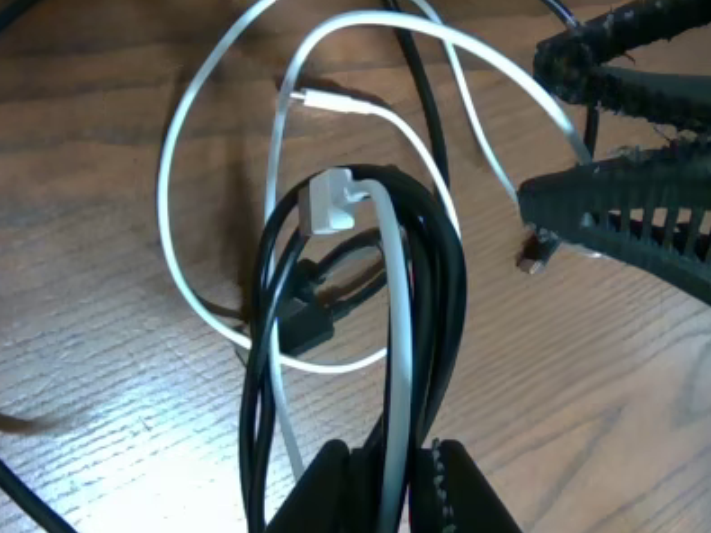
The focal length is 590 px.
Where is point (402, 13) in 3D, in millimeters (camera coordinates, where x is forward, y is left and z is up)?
(215, -18, 94)

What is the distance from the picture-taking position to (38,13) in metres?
0.172

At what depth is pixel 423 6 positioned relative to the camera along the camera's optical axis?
0.222m

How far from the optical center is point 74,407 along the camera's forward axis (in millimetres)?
189

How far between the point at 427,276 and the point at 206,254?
0.110m

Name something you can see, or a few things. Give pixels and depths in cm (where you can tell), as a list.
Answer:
- cables (400, 420)
- white cable (400, 321)
- black cable (441, 303)
- white plug (333, 204): 12.8 cm
- table (13, 303): 17.8 cm

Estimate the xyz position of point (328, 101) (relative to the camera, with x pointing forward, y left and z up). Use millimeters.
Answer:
(210, 9, 59)

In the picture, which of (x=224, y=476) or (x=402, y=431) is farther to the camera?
(x=224, y=476)

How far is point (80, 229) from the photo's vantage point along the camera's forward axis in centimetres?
18.4

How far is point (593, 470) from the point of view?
0.300m

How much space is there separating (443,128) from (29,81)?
14.3 centimetres

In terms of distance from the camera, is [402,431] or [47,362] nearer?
[402,431]

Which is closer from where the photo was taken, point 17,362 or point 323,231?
point 323,231

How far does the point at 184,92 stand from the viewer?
191mm

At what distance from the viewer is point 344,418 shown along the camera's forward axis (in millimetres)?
231

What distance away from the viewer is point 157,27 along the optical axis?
0.186 metres

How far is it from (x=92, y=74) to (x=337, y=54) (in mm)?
81

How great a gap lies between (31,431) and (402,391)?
0.464ft
